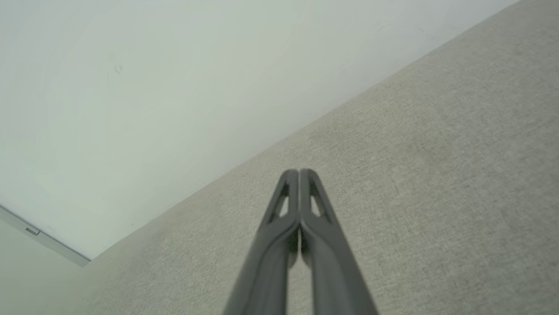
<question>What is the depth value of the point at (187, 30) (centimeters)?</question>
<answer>Approximately 58.9 cm</answer>
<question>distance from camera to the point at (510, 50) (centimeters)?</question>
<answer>Approximately 28.5 cm</answer>
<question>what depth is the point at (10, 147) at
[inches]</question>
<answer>Approximately 31.0 in</answer>
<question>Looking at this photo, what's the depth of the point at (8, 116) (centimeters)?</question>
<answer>Approximately 73.3 cm</answer>
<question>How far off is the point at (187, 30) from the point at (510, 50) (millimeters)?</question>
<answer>Approximately 530 mm</answer>
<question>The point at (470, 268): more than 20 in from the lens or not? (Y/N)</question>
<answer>N</answer>
